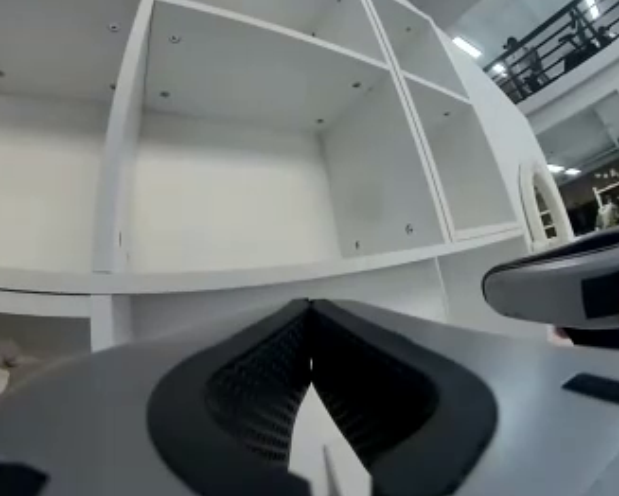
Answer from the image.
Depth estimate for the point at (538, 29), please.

101.2 in

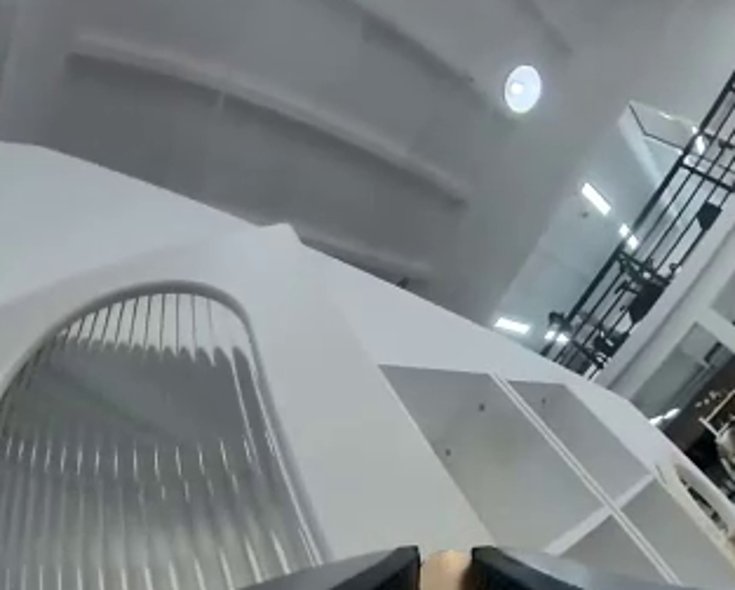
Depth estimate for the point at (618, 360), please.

134.7 in

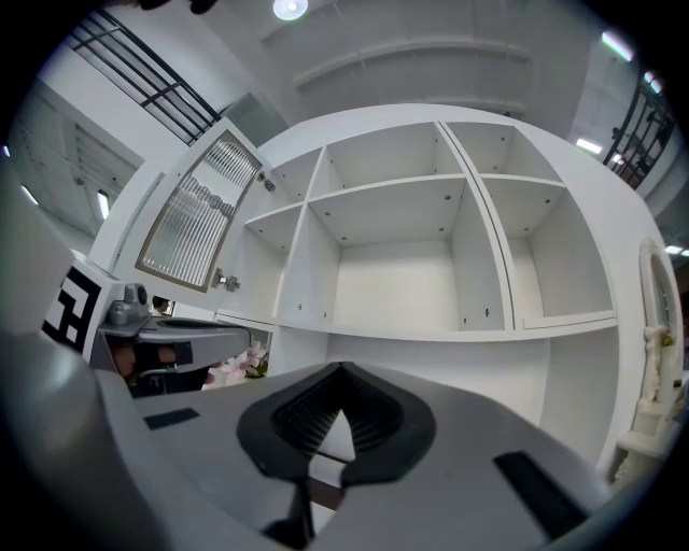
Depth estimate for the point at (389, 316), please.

18.2 in

